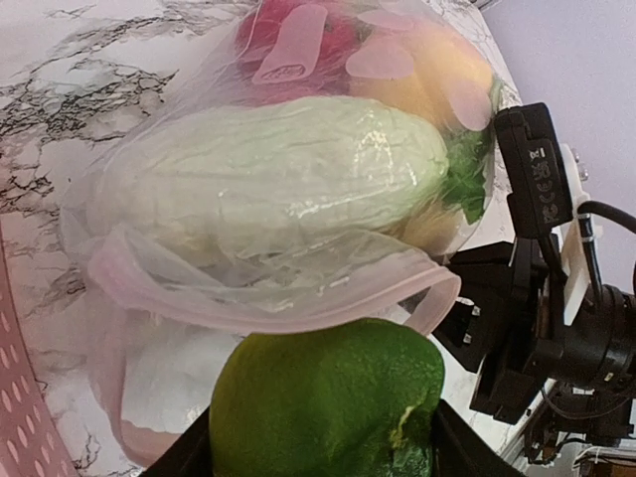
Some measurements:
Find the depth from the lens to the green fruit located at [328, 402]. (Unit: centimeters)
7.1 cm

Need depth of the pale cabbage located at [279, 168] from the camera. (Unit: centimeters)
9.2 cm

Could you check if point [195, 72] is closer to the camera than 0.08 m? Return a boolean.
False

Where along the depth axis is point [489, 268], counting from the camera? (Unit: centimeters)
15.5 cm

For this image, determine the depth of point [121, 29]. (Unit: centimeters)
16.8 cm

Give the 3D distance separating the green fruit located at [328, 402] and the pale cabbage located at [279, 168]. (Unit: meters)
0.063 m

